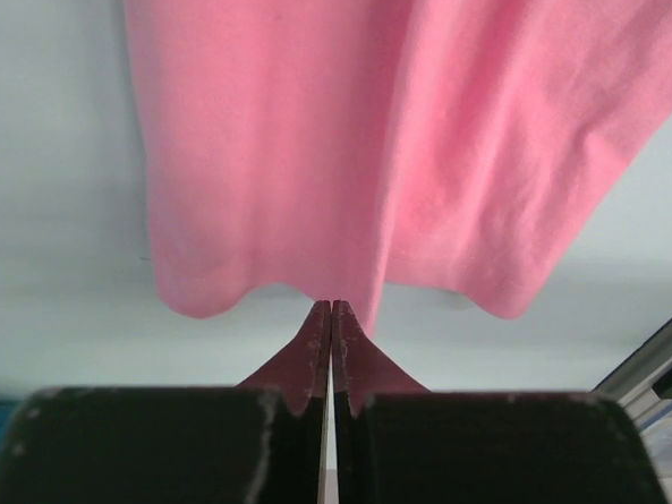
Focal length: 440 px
(1) Is it the case that the point at <665, 65> is closer to the camera than the point at <479, 364>? Write 1 for yes and 0 for no.
Solution: 1
(2) camera-to-point at <545, 369> minus camera-to-point at <396, 137>? Answer in m.
Solution: 0.161 m
(3) Tell me the distance between the camera and the point at <189, 133>. Answer in m.
Solution: 0.149 m
(4) how far is it the point at <447, 50> to the point at <665, 65>
Answer in m.
Solution: 0.079 m
